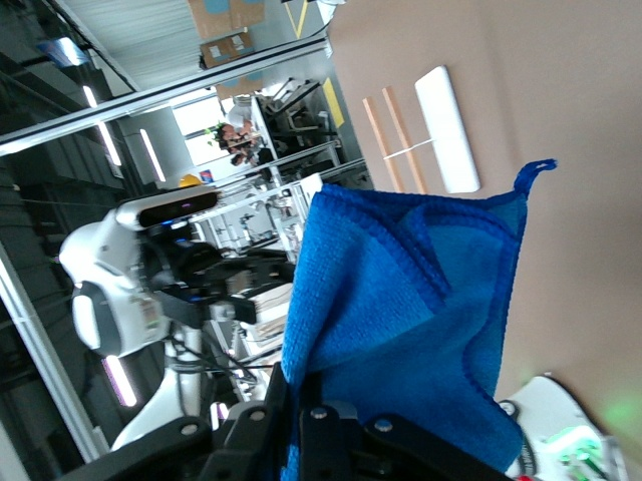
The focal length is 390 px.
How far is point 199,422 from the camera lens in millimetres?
112

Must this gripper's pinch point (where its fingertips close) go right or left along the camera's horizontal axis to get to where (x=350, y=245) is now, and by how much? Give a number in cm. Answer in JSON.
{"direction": "right", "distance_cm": 2.0}

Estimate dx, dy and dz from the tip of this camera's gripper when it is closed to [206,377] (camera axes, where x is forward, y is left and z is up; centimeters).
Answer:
(33.1, 13.9, -11.3)

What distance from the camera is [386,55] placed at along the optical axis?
0.896 meters

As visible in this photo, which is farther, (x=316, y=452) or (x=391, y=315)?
(x=391, y=315)

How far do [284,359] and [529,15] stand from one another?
57.1 centimetres

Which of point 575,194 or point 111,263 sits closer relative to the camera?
point 111,263

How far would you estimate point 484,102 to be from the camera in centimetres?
64.1

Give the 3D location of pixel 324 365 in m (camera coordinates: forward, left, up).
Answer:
(0.134, 0.000, -0.043)

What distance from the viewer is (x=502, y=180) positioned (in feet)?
2.200

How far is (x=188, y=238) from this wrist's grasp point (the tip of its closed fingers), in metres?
0.272

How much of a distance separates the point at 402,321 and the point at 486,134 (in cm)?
62.8

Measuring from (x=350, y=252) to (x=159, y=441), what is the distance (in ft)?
0.254

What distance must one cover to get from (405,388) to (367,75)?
1.020m

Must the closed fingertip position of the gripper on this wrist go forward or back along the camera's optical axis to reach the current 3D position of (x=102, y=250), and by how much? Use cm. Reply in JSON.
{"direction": "forward", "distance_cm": 20.6}

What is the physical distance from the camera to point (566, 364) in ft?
2.228

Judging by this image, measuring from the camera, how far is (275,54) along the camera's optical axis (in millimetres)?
1233

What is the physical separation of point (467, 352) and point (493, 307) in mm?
21

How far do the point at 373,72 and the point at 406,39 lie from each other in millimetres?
202

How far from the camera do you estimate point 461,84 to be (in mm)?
678

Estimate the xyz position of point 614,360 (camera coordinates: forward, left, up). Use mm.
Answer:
(574, -434, -177)

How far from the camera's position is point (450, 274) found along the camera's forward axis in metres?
0.148

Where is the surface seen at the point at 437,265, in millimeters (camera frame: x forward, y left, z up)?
(131, -39, -8)

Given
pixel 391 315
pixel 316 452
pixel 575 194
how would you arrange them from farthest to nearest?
1. pixel 575 194
2. pixel 391 315
3. pixel 316 452

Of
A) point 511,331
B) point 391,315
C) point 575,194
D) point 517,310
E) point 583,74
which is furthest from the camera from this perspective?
point 511,331

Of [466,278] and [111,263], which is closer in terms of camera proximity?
[466,278]

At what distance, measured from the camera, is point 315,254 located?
5.05 inches
